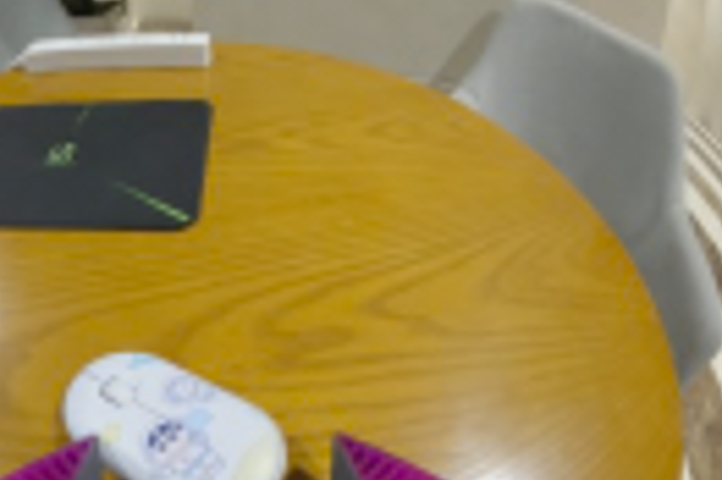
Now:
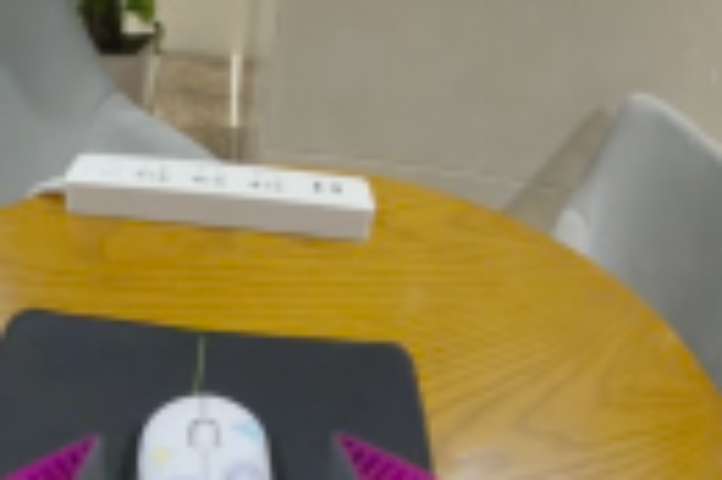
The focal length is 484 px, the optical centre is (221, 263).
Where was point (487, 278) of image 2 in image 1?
[292, 80]
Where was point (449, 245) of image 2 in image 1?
[269, 68]
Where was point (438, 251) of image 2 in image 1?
[259, 70]
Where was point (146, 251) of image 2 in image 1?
[69, 82]
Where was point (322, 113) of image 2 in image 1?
[236, 31]
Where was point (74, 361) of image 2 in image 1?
[19, 122]
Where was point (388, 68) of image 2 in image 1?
out of view
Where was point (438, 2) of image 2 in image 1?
out of view
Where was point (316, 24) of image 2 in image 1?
out of view
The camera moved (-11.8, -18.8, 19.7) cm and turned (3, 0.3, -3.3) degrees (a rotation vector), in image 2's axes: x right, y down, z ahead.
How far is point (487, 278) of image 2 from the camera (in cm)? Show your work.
Same point in image 1: (292, 80)
Lens distortion: too large to triangulate
Depth: about 33.6 cm
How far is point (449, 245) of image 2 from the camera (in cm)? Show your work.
Same point in image 1: (269, 68)
Lens distortion: too large to triangulate
Depth: about 36.6 cm
